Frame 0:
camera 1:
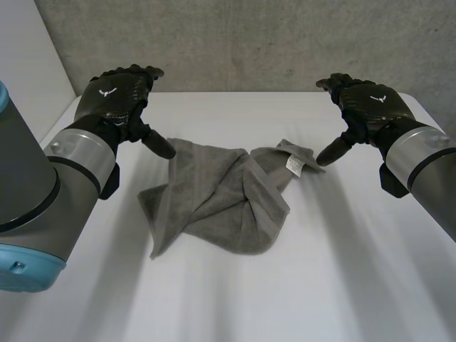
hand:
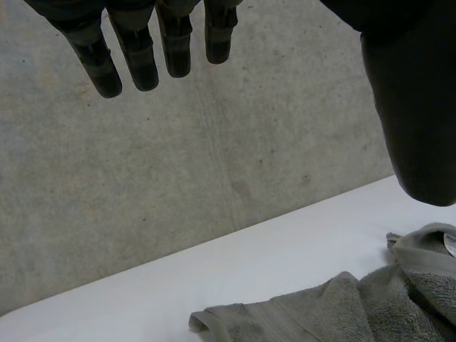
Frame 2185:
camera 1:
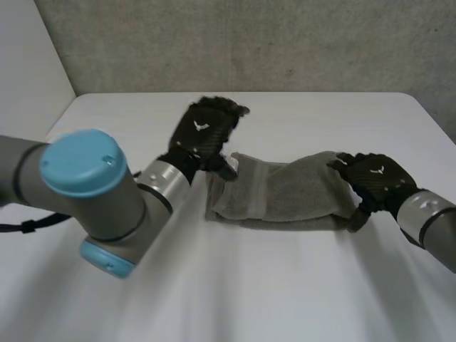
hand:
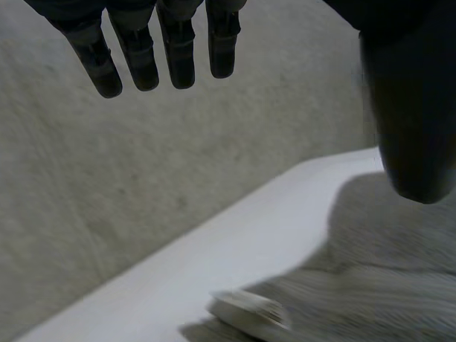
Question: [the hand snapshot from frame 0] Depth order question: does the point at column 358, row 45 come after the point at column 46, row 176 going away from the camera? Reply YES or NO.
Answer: YES

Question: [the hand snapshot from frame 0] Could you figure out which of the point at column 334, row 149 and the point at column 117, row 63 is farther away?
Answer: the point at column 334, row 149

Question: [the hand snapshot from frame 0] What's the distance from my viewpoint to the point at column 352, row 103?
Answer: 790 mm

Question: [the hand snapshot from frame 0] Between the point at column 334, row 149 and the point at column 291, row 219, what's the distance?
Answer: 232 mm

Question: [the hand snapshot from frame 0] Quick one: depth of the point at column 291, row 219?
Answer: 721 mm

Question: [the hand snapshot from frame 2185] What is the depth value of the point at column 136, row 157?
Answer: 644 mm

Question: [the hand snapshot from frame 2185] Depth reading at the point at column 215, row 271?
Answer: 427 mm

